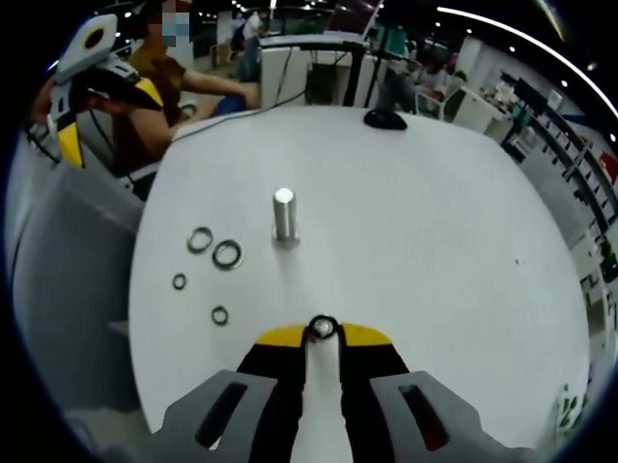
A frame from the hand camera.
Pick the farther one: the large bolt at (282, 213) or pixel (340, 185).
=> Probably pixel (340, 185).
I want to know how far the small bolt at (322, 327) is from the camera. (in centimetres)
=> Approximately 12.8 cm.
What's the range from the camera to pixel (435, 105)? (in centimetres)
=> 136.1 cm, roughly.
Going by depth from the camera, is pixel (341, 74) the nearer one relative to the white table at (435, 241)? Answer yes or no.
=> no
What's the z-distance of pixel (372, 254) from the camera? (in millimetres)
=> Roughly 222 mm from the viewpoint.
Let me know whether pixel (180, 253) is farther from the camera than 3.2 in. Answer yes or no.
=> yes
